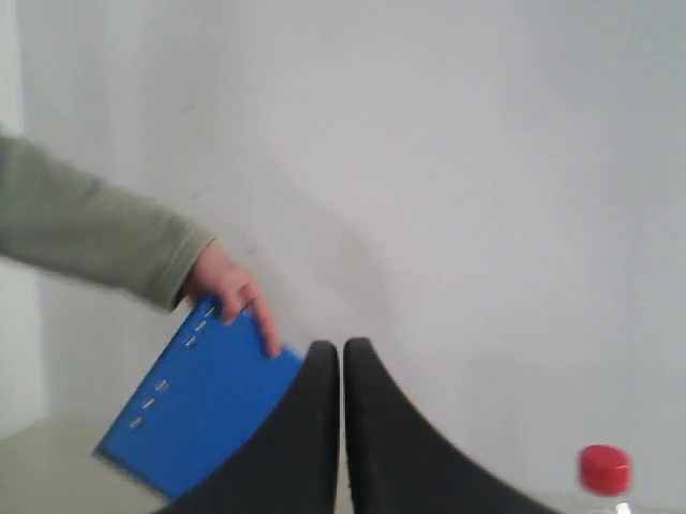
What is the Euclidean distance between the surface at <175, 458> and the surface at <44, 410> (mm)? Roughly is fine.
703 mm.

Can you tell how far the green-sleeved forearm @ <87, 229> is from the camera (mm)? Roughly is fine.
452 mm.

What is the direct line distance between the surface at <364, 303> and the blue binder @ <193, 412> (mm)? Roughly is fine.
315 mm.

Distance between the surface at <414, 190> and the green-sleeved forearm @ <87, 229> please
Measure in mm. Roughly is fine.
407 mm.

Depth estimate for the blue binder @ <193, 412>, please. Measure in mm. Roughly is fine.
494 mm.

Distance of the surface at <162, 101> from the lens (mm)? Roughly is fine.
832 mm.

what is distance of the surface at <44, 410> to the camera
Measure in mm. Roughly is fine.
1031 mm.

